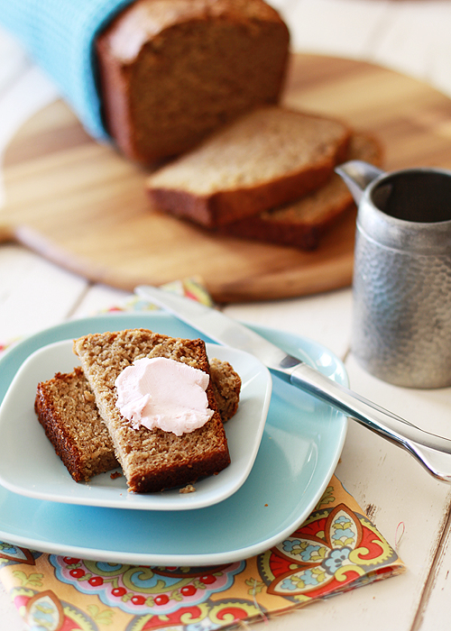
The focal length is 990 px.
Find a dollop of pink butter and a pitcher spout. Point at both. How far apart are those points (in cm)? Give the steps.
Dollop of pink butter: at (163, 395), depth ≈ 45.5 cm
Pitcher spout: at (357, 176), depth ≈ 53.6 cm
Difference across the image ≈ 15.1 cm
Depth difference = 53.6 − 45.5 = 8.1 cm
Total distance = √(difference across the image² + depth difference²) = √(15.1² + 8.1²) = 17.1 cm
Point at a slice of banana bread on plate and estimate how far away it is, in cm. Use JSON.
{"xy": [142, 443], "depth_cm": 44.4}
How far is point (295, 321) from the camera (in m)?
0.615
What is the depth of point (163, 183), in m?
0.721
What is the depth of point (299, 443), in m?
0.468
